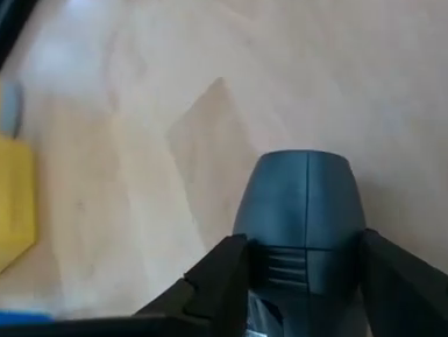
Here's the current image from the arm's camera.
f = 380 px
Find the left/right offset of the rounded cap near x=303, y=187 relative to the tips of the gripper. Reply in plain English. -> Roughly 0.002 m to the left for the rounded cap near x=303, y=187.
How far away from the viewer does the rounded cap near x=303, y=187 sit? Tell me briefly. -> Around 0.097 m.
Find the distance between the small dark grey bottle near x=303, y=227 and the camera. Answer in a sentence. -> I'd estimate 0.093 m.
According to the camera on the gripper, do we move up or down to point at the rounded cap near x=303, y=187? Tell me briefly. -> Up in the wrist-cam view.
